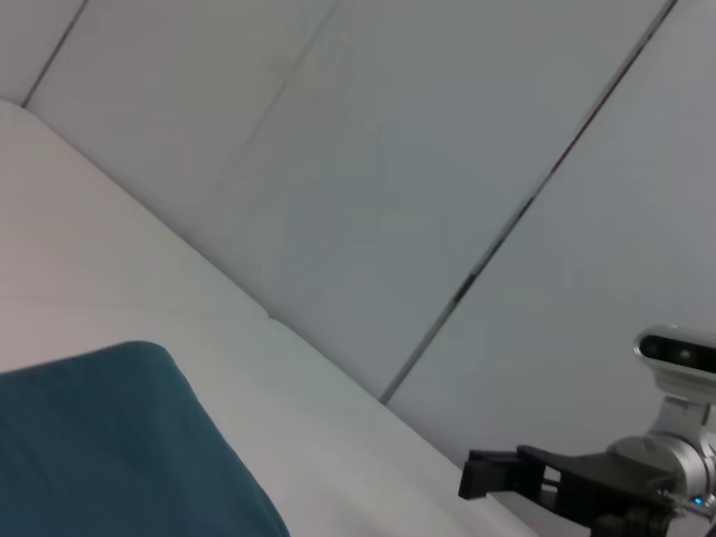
**Question:** distance from camera to point (286, 445) in centimeters?
**Answer:** 57.6

**Question:** Point (282, 99) is how far from the camera in centimeters?
**Answer:** 96.3

**Question:** what's the real distance point (256, 251) to point (694, 110)
(in centimeters)
**Answer:** 57.2

**Question:** depth from camera for point (250, 130)
(in centimeters)
**Answer:** 97.7

**Question:** Point (256, 251) nearer to the lens than point (629, 355)?
**Answer:** nope

**Question:** Range to point (694, 110) in centimeters?
**Answer:** 78.4

**Question:** Range to point (523, 37) in centimeters?
**Answer:** 85.7

